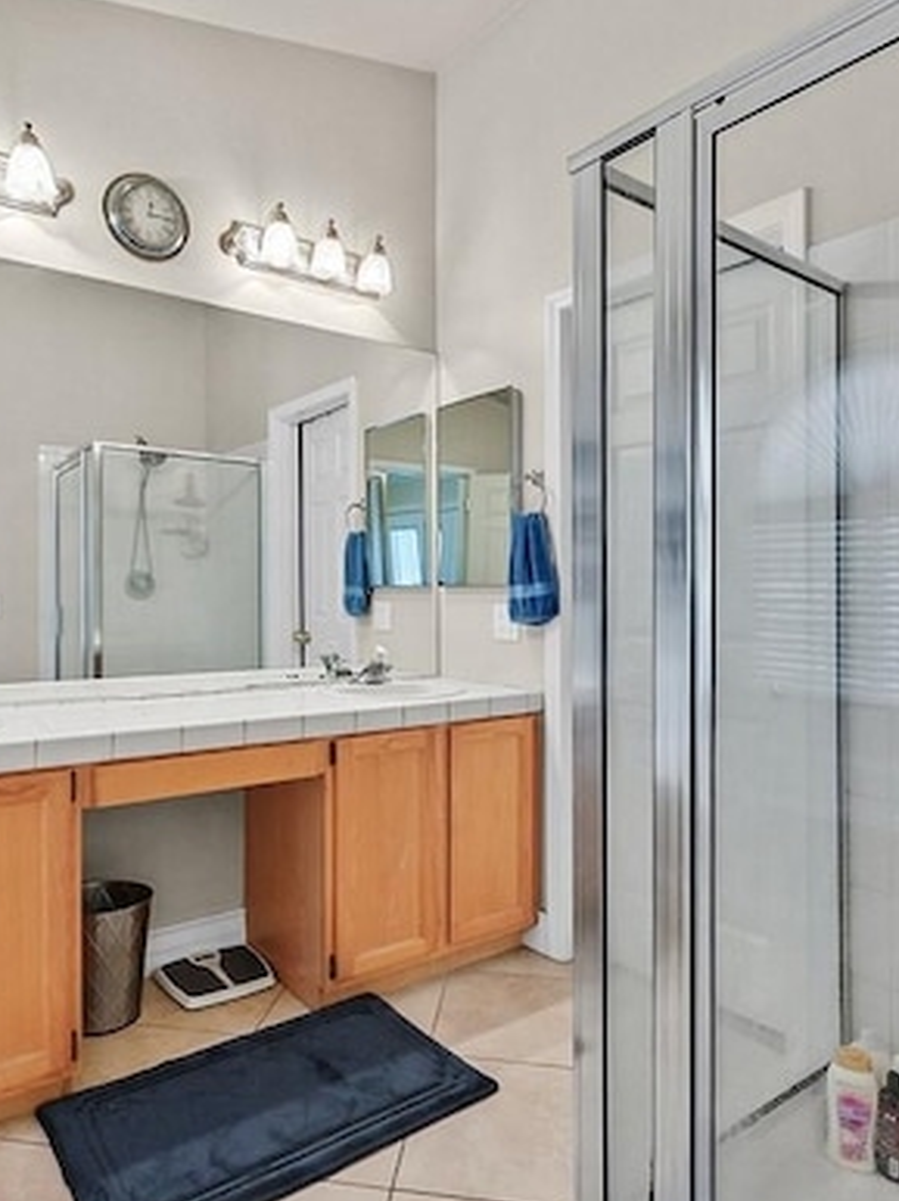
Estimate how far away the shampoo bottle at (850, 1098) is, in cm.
163.9
